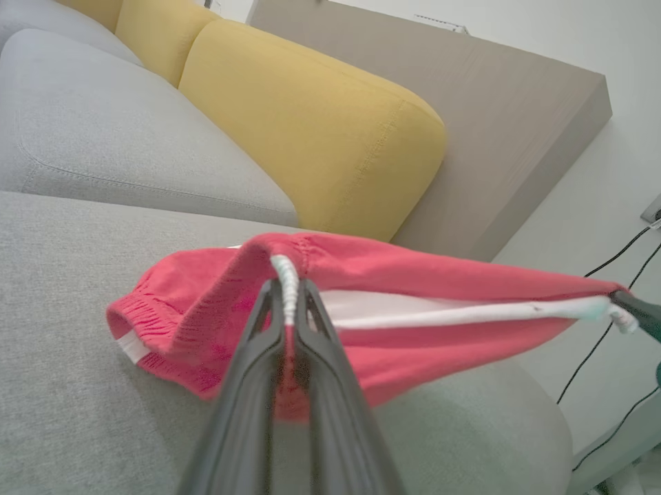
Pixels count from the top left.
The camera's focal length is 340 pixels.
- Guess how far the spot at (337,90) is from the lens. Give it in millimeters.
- The depth of the spot at (337,90) is 841 mm.
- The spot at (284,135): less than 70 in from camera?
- yes
